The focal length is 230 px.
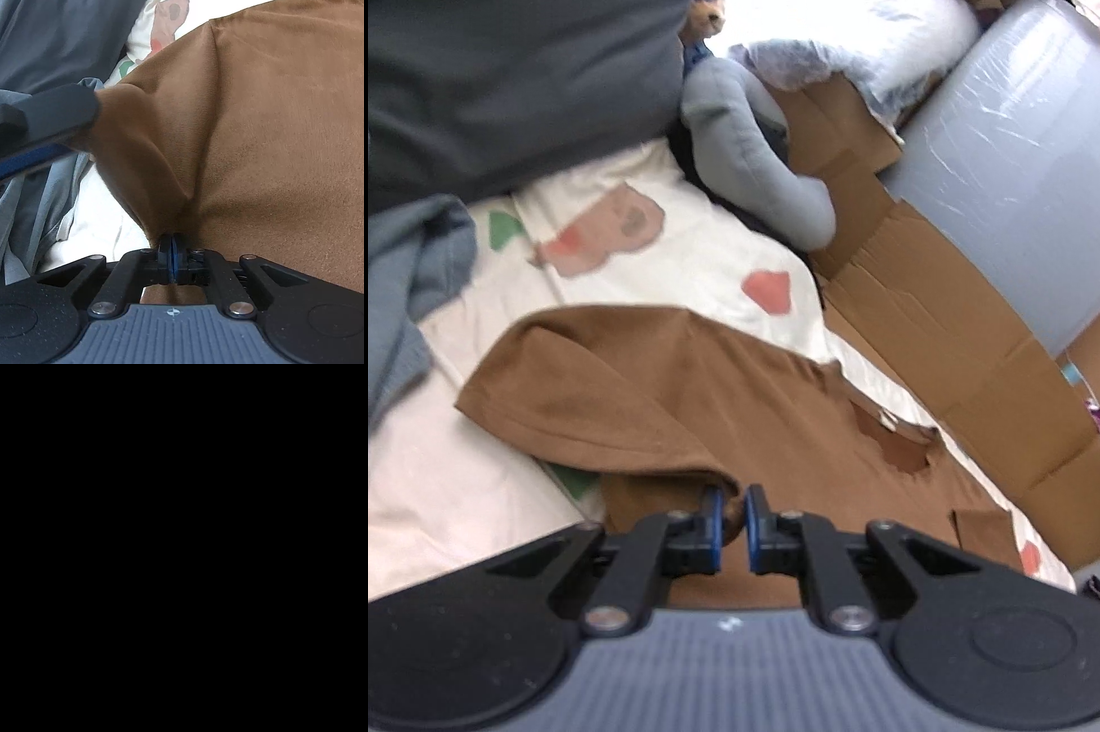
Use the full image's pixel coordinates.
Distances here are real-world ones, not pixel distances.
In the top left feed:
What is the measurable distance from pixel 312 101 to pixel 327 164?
0.04 metres

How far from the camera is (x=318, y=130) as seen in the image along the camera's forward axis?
11.0 cm

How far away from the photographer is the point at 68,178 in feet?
0.76

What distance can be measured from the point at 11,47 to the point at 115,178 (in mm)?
373

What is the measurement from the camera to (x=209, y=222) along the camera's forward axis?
0.440ft

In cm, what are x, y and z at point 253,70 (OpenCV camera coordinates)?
(5.2, -8.0, 15.0)

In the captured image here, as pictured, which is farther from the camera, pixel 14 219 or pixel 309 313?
pixel 14 219

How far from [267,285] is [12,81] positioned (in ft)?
1.32

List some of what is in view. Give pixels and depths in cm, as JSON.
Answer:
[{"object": "grey garment", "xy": [19, 192], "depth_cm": 22.4}]

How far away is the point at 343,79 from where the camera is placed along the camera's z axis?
0.372ft

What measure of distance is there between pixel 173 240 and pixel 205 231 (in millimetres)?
33

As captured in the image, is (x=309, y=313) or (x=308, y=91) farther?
(x=308, y=91)

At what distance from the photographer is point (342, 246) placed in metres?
0.08

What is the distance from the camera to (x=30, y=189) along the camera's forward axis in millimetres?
246

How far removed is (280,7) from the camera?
0.17 m

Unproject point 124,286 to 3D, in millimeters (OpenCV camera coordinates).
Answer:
(-16, 30, 61)

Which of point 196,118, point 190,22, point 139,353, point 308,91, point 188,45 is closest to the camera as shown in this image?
point 139,353

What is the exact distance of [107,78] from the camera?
0.37 metres
